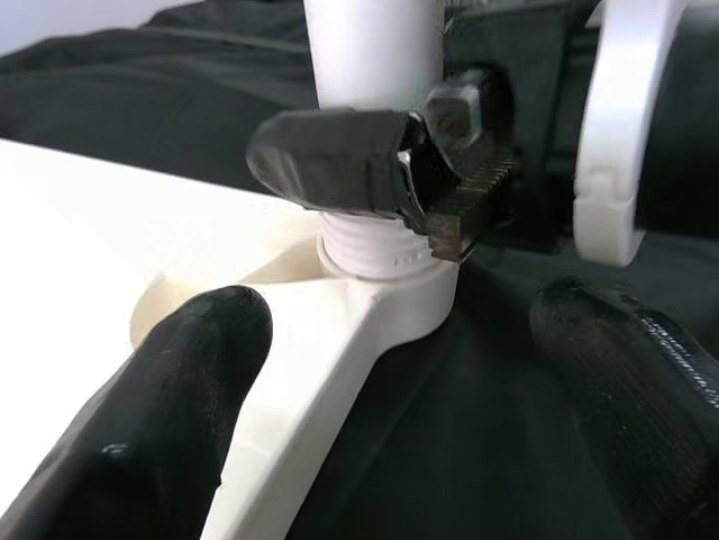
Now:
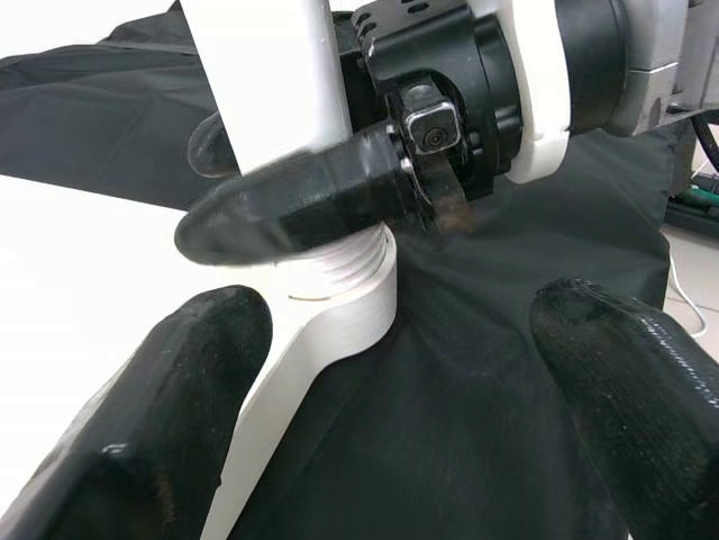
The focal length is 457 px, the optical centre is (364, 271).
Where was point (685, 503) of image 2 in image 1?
on the gripper
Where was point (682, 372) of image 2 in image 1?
on the gripper
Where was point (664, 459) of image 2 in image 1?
on the gripper
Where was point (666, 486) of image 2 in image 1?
on the gripper
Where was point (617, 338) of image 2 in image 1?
on the gripper
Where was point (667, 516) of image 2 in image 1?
on the gripper
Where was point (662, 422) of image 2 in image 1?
on the gripper
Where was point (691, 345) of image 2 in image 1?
on the gripper
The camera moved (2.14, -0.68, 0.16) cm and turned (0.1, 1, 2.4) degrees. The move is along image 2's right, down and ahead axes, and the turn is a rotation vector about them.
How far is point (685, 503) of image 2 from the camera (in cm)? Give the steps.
Same point in image 1: it moves with the camera, so can't triangulate
Depth by eye ≈ 5.6 cm
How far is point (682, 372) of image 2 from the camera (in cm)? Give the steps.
Same point in image 1: it moves with the camera, so can't triangulate
Depth by eye ≈ 6.2 cm
